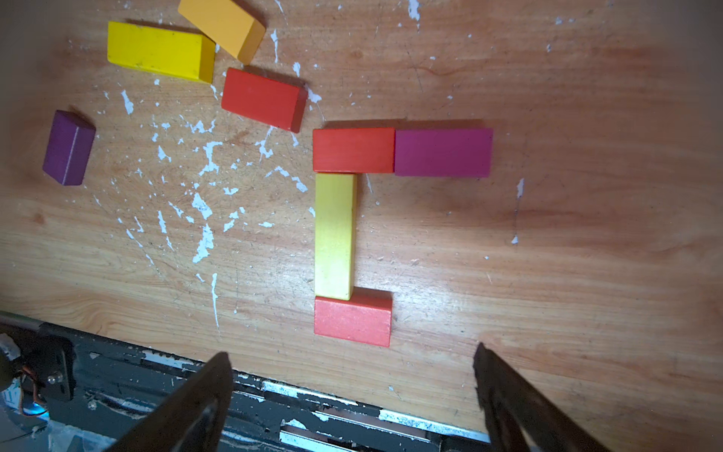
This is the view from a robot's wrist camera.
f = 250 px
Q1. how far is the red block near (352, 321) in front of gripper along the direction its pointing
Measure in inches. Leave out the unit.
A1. 3.1

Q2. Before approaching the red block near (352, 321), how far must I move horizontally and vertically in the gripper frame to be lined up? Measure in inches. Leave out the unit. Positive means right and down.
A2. -0.1, 2.5

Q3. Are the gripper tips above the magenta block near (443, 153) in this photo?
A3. no

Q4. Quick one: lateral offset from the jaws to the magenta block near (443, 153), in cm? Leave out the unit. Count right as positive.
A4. 5.6

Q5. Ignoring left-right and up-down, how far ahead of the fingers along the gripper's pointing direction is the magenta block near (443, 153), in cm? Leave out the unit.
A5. 10.4

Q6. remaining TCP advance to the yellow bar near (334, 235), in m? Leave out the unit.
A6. 0.102

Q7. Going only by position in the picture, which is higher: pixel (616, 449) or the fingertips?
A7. the fingertips

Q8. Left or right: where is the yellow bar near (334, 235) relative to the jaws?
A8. left

